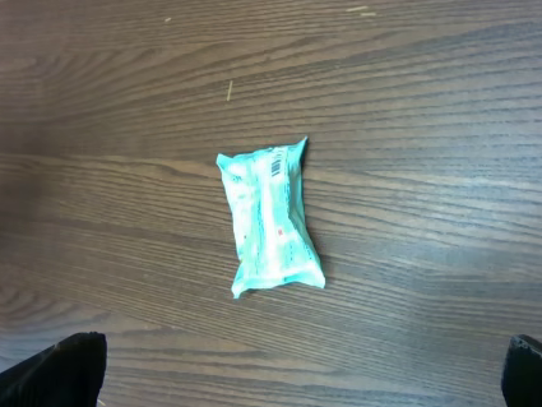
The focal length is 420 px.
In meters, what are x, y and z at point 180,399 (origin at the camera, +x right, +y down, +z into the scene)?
(-0.085, 0.186, 0.397)

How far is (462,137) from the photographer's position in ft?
1.02

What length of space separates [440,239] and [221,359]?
0.729 ft

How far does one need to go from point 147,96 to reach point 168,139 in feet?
0.19

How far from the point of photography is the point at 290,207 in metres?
0.34

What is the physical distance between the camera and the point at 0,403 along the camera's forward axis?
0.07 m

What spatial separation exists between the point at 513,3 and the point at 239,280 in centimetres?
30.9

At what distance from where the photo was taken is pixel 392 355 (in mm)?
317

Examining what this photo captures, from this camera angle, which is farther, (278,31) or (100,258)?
(100,258)

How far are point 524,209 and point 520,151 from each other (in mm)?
44

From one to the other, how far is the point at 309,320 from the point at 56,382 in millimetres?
285

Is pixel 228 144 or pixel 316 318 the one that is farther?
pixel 228 144

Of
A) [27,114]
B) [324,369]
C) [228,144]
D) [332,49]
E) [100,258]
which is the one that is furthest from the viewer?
[27,114]

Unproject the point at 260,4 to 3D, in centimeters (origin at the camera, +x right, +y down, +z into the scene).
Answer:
(-0.9, -19.3, 40.2)

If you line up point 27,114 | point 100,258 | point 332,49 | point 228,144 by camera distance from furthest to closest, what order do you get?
1. point 27,114
2. point 100,258
3. point 228,144
4. point 332,49

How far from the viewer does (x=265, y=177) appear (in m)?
0.35

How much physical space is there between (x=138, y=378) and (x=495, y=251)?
352mm

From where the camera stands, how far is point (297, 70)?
0.38 meters

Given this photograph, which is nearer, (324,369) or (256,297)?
(324,369)

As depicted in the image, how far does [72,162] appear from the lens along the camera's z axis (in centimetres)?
49.0

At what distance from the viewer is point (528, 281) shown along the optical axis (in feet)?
0.92

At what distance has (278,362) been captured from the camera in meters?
0.36

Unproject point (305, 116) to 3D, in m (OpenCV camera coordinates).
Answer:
(0.031, -0.077, 0.369)
